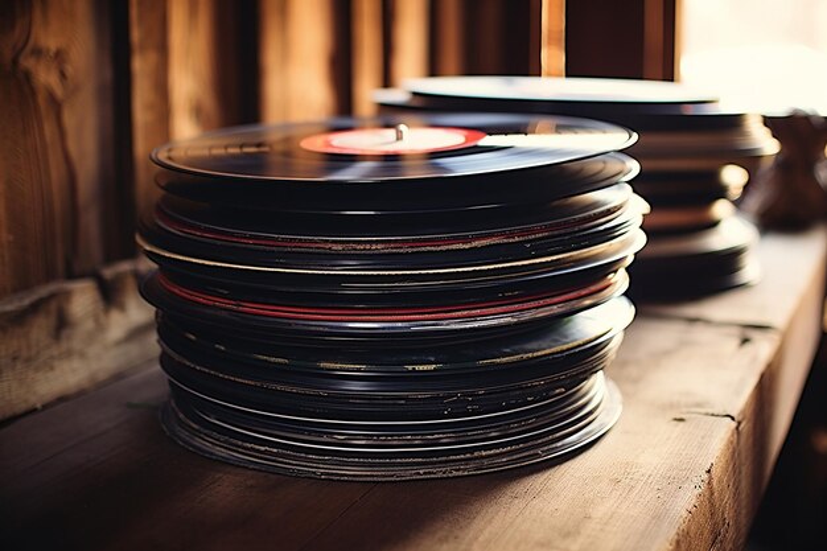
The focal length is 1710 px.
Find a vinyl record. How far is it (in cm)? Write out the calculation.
Position in the image: (379, 316)
Endpoints: (153, 304), (625, 288)
Size in pixels = √((625 - 153)² + (304 - 288)²) = 472 px
True size ≈ 27.9 cm
Depth = focal length · true size / size in pixels = 1710 · 27.9 / 472 = 101.1 cm
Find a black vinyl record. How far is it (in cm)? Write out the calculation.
Position in the image: (394, 292)
Endpoints: (148, 300), (624, 272)
Size in pixels = √((624 - 148)² + (300 - 272)²) = 477 px
True size ≈ 28.7 cm
Depth = focal length · true size / size in pixels = 1710 · 28.7 / 477 = 102.9 cm
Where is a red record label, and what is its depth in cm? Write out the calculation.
Position in the image: (393, 140)
Endpoints: (300, 143), (485, 135)
Size in pixels = √((485 - 300)² + (143 - 135)²) = 185 px
True size ≈ 12.4 cm
Depth = focal length · true size / size in pixels = 1710 · 12.4 / 185 = 114.6 cm
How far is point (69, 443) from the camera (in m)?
1.110
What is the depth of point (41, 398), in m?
1.209
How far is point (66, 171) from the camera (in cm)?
125.3
